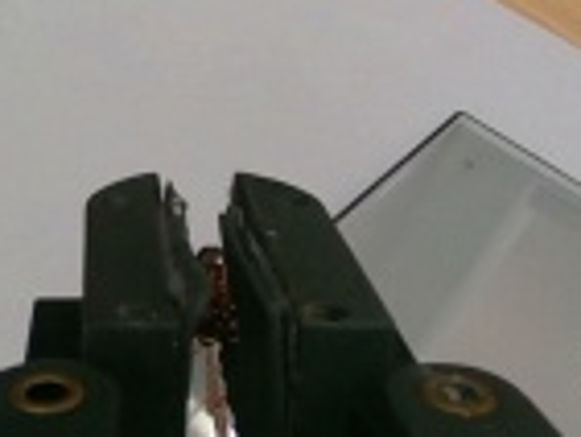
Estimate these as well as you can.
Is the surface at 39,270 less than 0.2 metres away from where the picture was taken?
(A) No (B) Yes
(A)
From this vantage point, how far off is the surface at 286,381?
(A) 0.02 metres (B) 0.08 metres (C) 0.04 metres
(B)
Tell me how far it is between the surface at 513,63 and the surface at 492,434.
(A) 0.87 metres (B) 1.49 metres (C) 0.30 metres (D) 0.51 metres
(C)
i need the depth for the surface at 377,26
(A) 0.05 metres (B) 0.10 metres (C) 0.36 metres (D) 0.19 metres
(C)
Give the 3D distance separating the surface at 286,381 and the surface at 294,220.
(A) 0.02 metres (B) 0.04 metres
(A)
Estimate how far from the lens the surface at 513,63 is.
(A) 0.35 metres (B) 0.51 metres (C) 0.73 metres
(A)
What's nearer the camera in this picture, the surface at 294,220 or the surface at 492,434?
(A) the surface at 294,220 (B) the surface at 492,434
(B)
